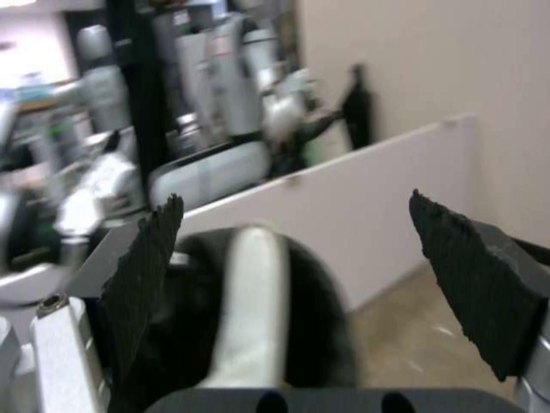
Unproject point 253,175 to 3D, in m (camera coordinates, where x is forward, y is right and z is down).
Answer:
(1.270, -0.105, -0.109)

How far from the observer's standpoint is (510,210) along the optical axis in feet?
3.484

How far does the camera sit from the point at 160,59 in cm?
165.7

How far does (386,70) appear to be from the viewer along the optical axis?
4.648ft

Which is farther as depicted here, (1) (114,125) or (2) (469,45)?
(1) (114,125)

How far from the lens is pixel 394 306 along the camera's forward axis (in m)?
0.961

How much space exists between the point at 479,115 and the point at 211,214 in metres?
1.077

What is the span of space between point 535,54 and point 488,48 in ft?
0.461

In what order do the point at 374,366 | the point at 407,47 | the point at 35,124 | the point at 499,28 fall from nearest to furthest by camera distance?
the point at 374,366 → the point at 499,28 → the point at 407,47 → the point at 35,124

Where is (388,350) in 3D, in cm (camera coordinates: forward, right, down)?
(81.7, 33.0, 31.5)

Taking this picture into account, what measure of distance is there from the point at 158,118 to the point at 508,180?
5.831ft

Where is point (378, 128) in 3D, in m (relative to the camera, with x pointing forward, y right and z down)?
(1.541, 0.563, -0.328)

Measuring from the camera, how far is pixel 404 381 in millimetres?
735

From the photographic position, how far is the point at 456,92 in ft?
3.744

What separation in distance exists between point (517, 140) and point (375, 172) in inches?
22.33

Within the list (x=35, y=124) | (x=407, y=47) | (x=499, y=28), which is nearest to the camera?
(x=499, y=28)

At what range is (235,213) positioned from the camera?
0.680m

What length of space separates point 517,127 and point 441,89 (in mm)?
300

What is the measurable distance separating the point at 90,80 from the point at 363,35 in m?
2.010

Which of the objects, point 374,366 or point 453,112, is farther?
point 453,112

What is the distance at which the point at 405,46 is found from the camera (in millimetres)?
1295

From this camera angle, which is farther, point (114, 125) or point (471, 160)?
point (114, 125)

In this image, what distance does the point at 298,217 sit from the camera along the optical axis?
771mm
